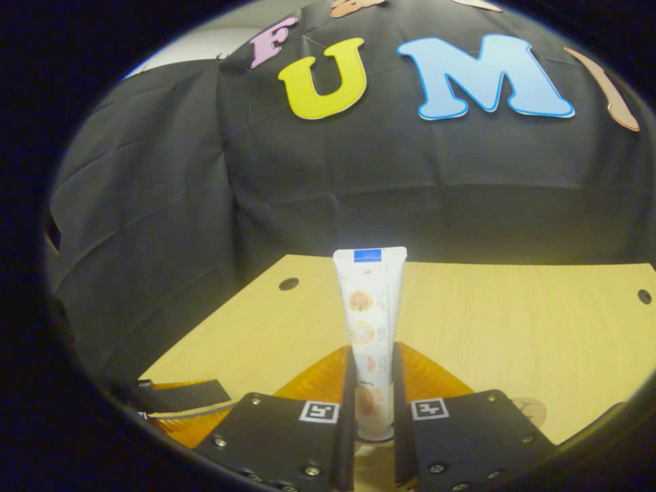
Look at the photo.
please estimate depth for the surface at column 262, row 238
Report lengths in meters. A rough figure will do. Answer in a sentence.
From the viewpoint of this photo, the surface at column 262, row 238 is 0.92 m away.
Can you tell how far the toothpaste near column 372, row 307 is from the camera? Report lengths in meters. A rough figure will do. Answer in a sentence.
In camera coordinates, the toothpaste near column 372, row 307 has a depth of 0.11 m.
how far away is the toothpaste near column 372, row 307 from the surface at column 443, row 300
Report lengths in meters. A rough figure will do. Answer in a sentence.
In the real scene, the surface at column 443, row 300 and the toothpaste near column 372, row 307 are separated by 0.29 m, point to point.
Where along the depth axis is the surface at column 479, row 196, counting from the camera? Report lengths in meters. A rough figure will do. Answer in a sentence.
The camera is separated from the surface at column 479, row 196 by 0.38 m.
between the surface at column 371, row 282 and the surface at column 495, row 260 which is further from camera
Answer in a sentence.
Between the surface at column 495, row 260 and the surface at column 371, row 282, the one that lies farther from the camera is the surface at column 495, row 260.
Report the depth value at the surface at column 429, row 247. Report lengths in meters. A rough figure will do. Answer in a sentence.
Along the camera's viewing axis, the surface at column 429, row 247 is 0.52 m out.
